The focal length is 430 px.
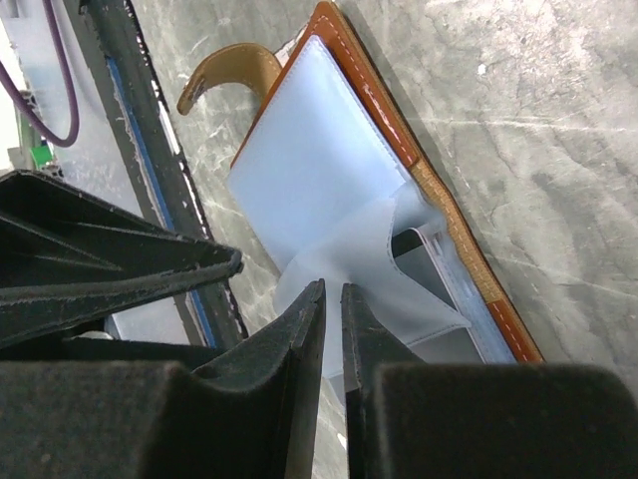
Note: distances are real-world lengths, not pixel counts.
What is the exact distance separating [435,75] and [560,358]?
8.1cm

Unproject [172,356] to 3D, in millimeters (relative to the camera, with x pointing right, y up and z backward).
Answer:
(-60, -48, -183)

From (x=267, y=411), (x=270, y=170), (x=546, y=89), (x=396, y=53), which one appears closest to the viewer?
(x=267, y=411)

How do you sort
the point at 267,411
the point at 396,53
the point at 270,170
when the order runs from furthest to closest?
the point at 270,170 > the point at 396,53 > the point at 267,411

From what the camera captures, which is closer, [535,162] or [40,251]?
[535,162]

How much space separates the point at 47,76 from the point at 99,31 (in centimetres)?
29.2

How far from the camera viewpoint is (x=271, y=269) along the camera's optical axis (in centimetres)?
22.3

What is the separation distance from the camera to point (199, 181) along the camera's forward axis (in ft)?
0.873

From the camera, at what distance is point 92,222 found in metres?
0.157

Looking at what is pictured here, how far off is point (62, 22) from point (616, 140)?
470mm

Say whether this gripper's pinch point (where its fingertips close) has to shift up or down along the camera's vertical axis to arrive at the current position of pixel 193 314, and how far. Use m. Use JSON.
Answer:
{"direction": "down", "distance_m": 0.039}

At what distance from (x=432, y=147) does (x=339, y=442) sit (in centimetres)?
16.5

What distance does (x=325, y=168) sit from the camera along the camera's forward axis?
144 millimetres

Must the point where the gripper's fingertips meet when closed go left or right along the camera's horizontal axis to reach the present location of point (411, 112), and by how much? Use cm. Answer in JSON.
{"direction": "right", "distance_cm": 2.2}

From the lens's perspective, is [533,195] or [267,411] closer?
[267,411]

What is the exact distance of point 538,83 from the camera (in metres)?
0.092

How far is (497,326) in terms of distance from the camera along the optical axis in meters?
0.117

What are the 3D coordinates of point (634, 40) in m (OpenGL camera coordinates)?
(0.059, 0.037, -0.076)

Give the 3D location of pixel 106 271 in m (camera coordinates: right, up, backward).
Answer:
(-0.065, -0.010, -0.137)

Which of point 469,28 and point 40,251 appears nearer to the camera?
point 469,28

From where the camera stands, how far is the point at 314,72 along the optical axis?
132 mm

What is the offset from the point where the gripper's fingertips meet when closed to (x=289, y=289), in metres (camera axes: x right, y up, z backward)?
(-0.017, -0.003, -0.033)

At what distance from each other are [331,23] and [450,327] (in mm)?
97

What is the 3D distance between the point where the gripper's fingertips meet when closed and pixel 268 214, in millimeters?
50

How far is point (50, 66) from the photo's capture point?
0.519 m

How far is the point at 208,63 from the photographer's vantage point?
0.165 m

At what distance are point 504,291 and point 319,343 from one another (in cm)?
5.3
